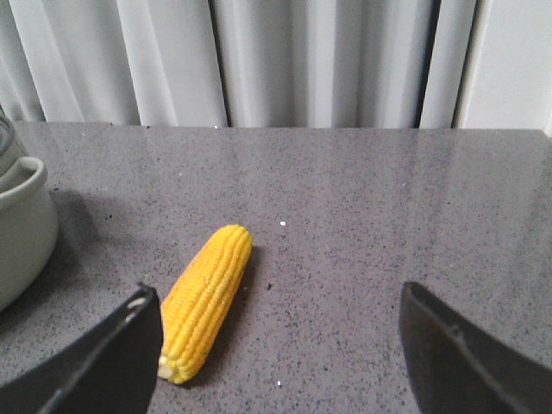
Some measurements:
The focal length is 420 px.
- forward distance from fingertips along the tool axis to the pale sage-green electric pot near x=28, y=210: 25.6cm
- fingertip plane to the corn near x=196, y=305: 17.6cm
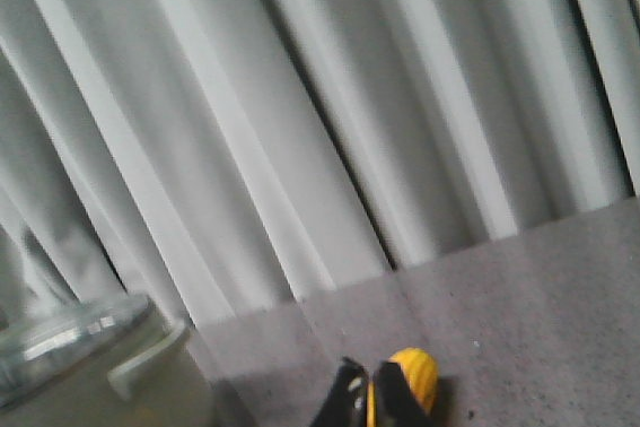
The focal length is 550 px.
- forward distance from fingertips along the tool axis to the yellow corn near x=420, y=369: 23.9cm
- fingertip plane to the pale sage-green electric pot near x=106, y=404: 22.0cm
